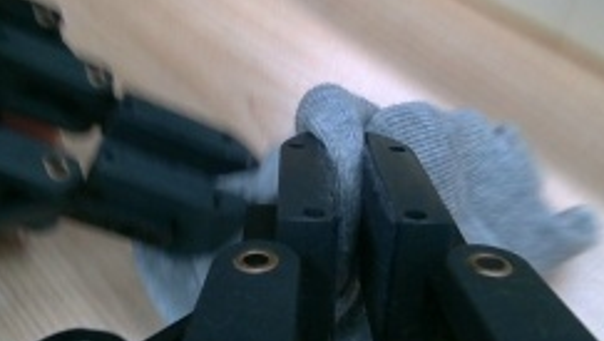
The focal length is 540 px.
- I'd like the distance from the camera to the surface at (73, 200). Measure in mm.
= 117
- does the surface at (446, 56) sit closer to the lens than the cloth at (473, 170) does
= No.
- What's the range from the camera to the surface at (478, 200)? Measure in mm.
= 111
- The cloth at (473, 170) to the surface at (284, 245), how far? Measure in mm.
= 51
- From the camera, how far is the surface at (284, 245)? Measure in mm.
= 74
- What distance separates the surface at (105, 202) from the camera? Measure in mm.
= 123
